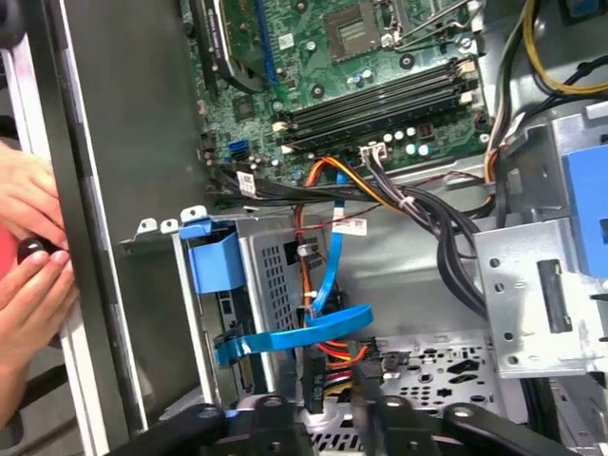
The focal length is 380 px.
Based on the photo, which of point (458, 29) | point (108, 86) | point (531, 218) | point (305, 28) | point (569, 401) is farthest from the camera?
point (305, 28)

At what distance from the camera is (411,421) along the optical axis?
0.333 feet

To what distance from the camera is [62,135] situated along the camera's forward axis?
21.8 centimetres

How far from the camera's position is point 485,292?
0.503 ft

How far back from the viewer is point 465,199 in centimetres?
29.8

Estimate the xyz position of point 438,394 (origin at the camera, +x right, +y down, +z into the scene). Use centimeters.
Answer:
(8.5, 10.1, 23.3)

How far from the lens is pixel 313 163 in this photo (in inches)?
12.81

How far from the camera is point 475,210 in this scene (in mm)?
254

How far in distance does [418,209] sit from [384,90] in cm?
11.1

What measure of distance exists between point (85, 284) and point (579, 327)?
0.246 m

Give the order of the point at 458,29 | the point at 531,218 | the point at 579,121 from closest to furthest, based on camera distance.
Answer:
the point at 579,121 < the point at 531,218 < the point at 458,29

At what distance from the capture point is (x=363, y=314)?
0.184 m

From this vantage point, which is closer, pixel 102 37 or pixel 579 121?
pixel 579 121

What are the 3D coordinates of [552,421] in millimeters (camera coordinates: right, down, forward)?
(110, 83, 163)

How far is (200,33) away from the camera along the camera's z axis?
350mm

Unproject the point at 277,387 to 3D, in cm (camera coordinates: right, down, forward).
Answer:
(-1.4, 8.9, 21.5)

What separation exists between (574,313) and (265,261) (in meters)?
0.155

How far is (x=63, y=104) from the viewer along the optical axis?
0.217 m

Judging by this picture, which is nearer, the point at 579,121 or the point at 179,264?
the point at 579,121

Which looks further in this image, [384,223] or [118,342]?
[384,223]

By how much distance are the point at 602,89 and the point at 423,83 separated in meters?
0.113

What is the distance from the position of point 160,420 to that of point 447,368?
0.197 metres

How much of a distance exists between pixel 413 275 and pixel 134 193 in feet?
0.751
